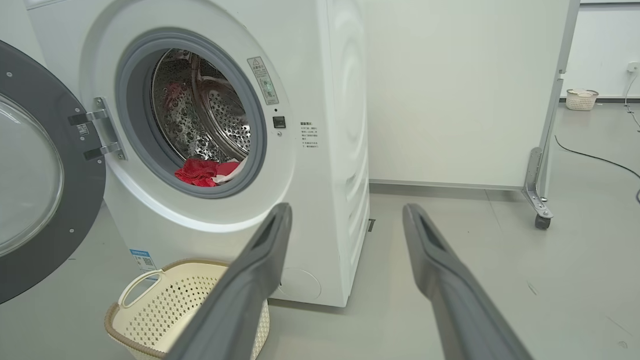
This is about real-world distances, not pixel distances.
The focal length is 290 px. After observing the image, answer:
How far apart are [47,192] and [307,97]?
48.3cm

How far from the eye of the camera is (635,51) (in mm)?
1987

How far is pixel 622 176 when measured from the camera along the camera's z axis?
114.1 cm

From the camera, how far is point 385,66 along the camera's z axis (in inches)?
37.47

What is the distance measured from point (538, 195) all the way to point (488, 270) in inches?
16.99

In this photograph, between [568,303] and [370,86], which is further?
[370,86]

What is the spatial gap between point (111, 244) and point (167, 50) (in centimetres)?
79.4

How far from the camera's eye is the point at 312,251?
0.596 metres

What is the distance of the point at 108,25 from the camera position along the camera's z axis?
531 mm

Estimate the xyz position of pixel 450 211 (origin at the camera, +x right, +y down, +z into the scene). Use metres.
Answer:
(0.481, 0.114, 1.033)

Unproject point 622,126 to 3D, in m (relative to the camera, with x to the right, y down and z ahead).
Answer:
(1.912, -0.350, 1.692)

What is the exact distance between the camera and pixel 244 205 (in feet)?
1.984

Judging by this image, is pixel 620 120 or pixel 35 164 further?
pixel 620 120

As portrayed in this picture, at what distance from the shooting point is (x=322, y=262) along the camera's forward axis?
1.984ft

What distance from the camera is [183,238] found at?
67.4 centimetres

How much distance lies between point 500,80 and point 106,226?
59.03 inches

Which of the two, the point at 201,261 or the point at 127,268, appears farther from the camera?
the point at 127,268
